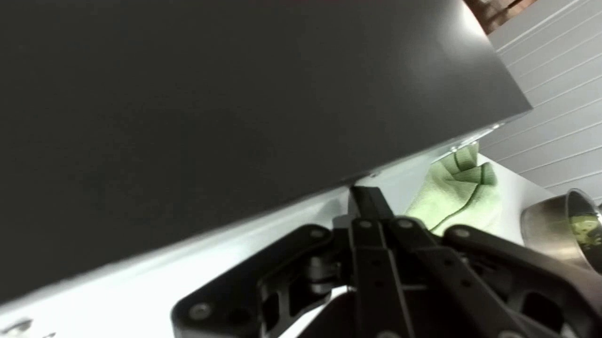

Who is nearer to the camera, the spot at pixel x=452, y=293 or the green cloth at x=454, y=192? The spot at pixel x=452, y=293
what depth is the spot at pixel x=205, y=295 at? 9.0 cm
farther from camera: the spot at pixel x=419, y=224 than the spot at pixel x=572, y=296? Yes
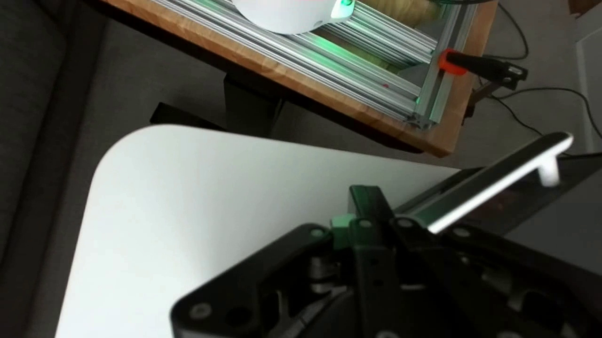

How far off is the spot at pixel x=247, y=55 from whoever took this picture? 44.1 cm
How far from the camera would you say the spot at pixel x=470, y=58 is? 44.4 cm
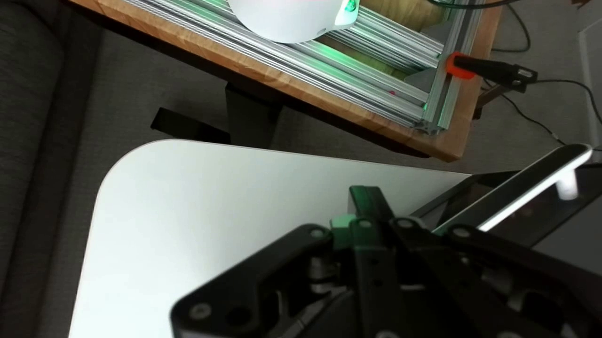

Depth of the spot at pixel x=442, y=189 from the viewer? 46.8 cm
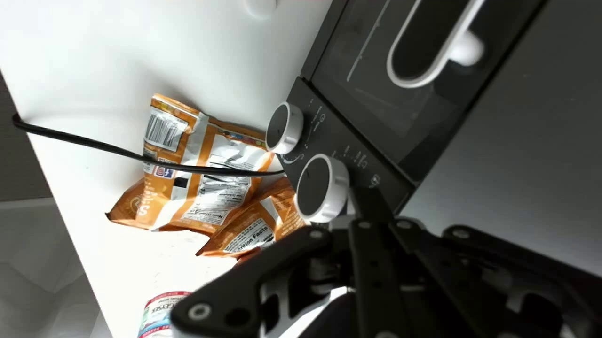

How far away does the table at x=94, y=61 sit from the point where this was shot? 31.7 cm
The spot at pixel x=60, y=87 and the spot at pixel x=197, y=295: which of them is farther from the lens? The spot at pixel x=60, y=87
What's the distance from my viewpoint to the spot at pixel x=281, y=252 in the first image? 10.9 cm
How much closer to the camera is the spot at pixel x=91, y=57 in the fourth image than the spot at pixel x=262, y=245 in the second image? 11.0 cm
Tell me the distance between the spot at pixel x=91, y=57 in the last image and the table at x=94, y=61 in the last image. 0.4 cm
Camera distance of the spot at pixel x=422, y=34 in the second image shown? 47.1 cm
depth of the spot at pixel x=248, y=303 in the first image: 8.9 cm
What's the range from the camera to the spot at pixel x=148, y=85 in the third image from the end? 139.3 cm
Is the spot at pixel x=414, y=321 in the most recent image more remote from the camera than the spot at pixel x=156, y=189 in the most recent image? No
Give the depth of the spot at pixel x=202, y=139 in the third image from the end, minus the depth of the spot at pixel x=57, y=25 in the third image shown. -62.7 cm
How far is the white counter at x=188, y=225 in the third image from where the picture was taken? 41.1 cm
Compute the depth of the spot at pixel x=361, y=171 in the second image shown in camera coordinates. 46.3 cm
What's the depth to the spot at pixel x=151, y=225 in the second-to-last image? 40.5 cm
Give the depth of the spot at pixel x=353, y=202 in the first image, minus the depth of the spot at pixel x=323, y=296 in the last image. 3.0 cm
